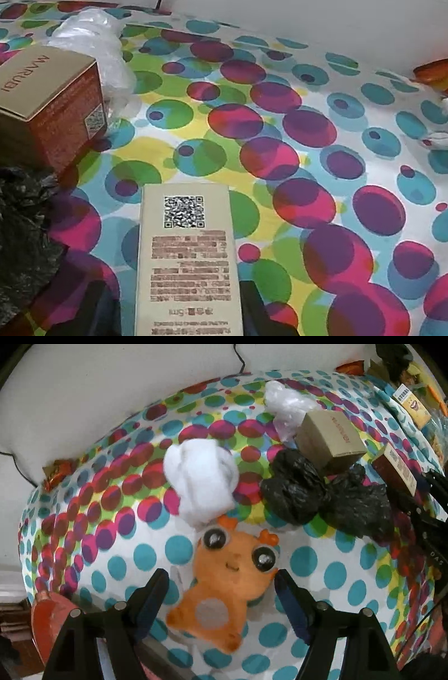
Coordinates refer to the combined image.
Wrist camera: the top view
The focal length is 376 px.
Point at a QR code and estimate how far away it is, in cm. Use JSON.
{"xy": [183, 212], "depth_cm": 11.6}
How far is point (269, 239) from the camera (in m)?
0.143
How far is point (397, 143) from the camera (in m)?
0.179
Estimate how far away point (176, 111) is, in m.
0.192
